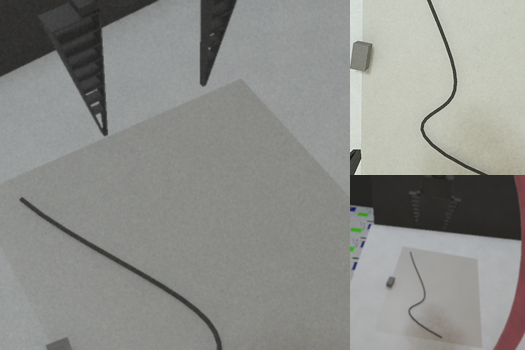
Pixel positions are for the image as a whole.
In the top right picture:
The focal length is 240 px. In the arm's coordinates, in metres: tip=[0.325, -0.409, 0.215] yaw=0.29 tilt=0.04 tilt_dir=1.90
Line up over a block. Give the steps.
Block: at (361, 55)
Going straight down, the gripper lands at: (447, 44)
Offset right in the image ≈ -0.124 m
Offset up in the image ≈ -0.015 m
Image right, in the arm's axes = (cos(yaw), sin(yaw)) = (cos(0.29), sin(0.29)) = (0.958, 0.286)
Image up, in the arm's axes = (-sin(yaw), cos(yaw)) = (-0.286, 0.958)
Move = offset right · image right + offset up · image up = -0.124 · (0.958, 0.286) + (-0.015) · (-0.286, 0.958) = (-0.115, -0.050) m
New position = tip + move = (0.325, -0.409) + (-0.115, -0.050) = (0.210, -0.459) m
Distance to move = √((-0.115)² + (-0.050)²) = 0.125 m
Already lined up (within 0.02 m)? 0.125 ≥ 0.02, so no
